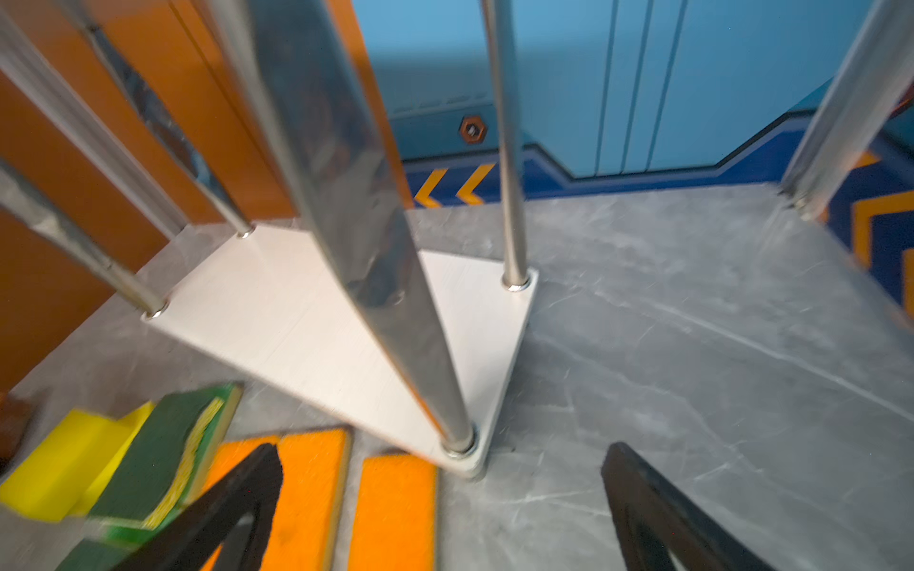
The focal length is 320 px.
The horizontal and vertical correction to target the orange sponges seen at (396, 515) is 3.9 centimeters left and 19.3 centimeters down.
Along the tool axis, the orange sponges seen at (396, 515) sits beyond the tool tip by 9.0 centimeters.
